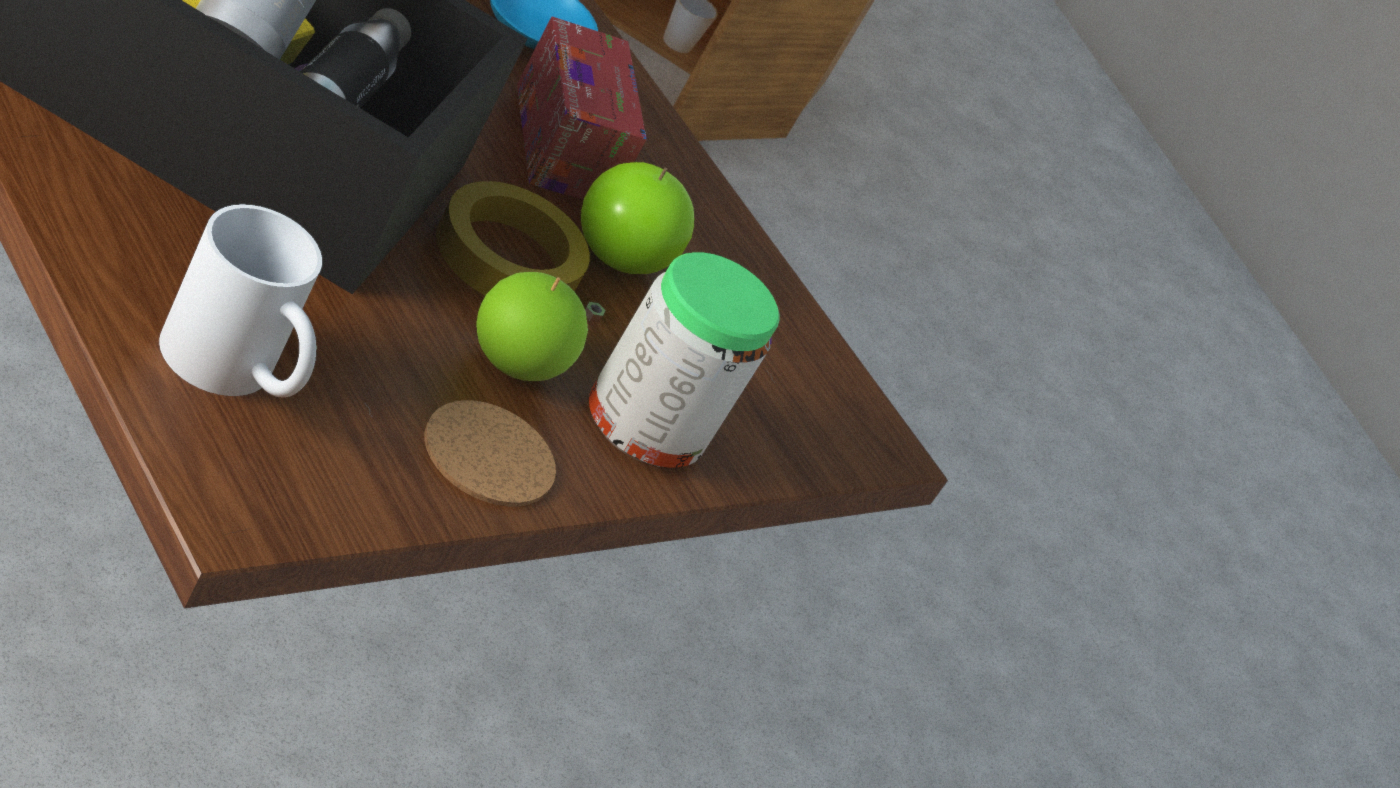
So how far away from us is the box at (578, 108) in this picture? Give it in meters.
Approximately 1.72 metres.

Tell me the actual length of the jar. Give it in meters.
0.14 metres.

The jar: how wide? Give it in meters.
It's about 0.09 metres across.

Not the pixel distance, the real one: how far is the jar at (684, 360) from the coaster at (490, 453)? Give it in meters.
Around 0.14 metres.

